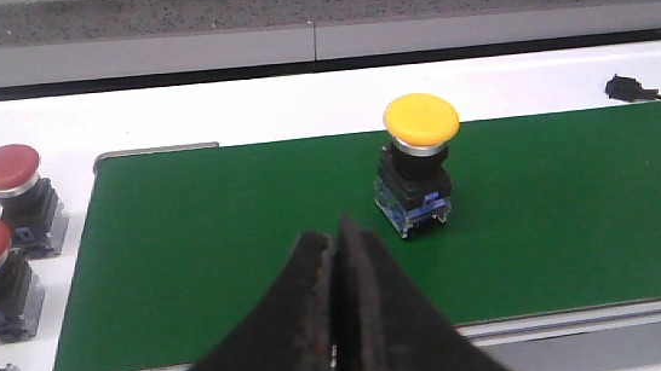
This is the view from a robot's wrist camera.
Q: Next: the small black connector or the yellow button @ x=421, y=119, which is closer to the camera?
A) the small black connector
B) the yellow button
A: B
Q: Planning a pinch grasp: is the yellow button @ x=421, y=119 narrower than the 0.021 metres finger gap?
A) No
B) Yes
A: A
Q: Report the point-to-point distance between the small black connector @ x=626, y=88 and the yellow button @ x=421, y=119.
A) 0.621 metres
B) 0.320 metres
A: B
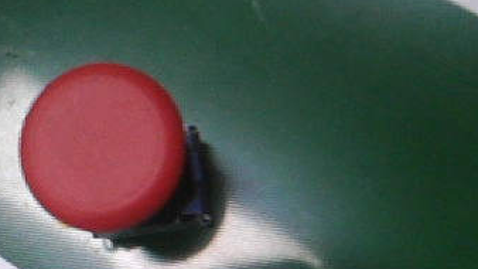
Q: Planning a pinch grasp: is the red button narrower than the 0.01 metres finger gap?
A) Yes
B) No
A: B
